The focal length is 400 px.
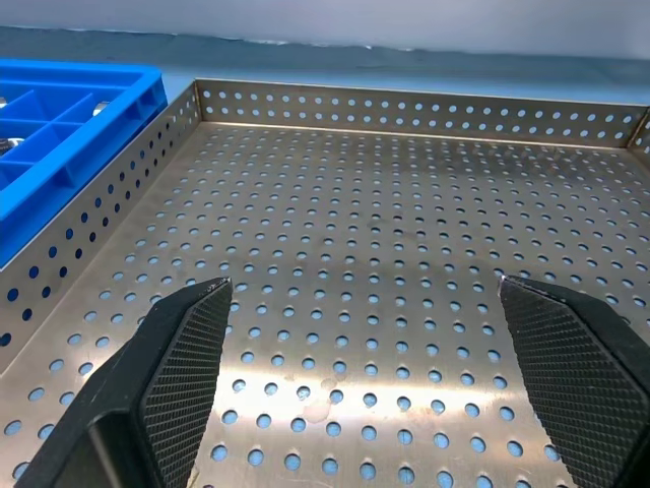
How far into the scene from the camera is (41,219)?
0.855ft

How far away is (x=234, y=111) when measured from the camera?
459mm

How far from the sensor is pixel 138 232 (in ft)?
1.06

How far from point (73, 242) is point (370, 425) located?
0.23 metres

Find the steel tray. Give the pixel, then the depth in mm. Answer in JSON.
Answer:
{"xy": [405, 113], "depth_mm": 446}

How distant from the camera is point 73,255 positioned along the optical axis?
0.903 ft

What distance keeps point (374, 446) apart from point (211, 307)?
156 millimetres

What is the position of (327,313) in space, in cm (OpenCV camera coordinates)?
(0.6, 4.7, 27.3)

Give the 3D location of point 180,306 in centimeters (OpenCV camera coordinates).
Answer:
(-2.7, 1.2, 7.9)

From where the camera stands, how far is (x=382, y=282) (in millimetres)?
295

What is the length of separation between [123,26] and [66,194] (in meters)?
0.62

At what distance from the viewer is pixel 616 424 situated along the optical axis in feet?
0.21

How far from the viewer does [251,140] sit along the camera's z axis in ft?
1.46

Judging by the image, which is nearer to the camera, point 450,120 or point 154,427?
point 154,427

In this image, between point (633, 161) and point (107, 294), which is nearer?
point (107, 294)

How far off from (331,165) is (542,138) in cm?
24.8

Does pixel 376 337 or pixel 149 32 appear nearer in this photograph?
pixel 376 337

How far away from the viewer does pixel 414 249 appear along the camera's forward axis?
0.32m
